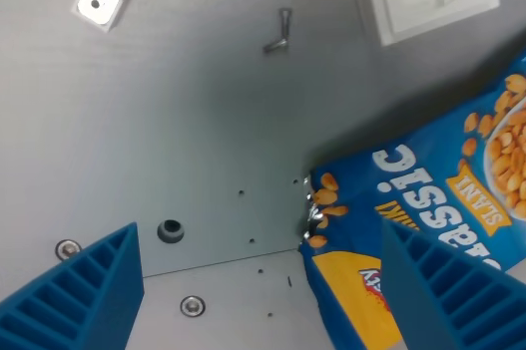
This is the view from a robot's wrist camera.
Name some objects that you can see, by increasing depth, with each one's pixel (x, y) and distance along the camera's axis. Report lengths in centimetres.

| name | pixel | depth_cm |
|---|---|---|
| metal screw | [65, 249] | 41.0 |
| metal screw | [194, 306] | 42.9 |

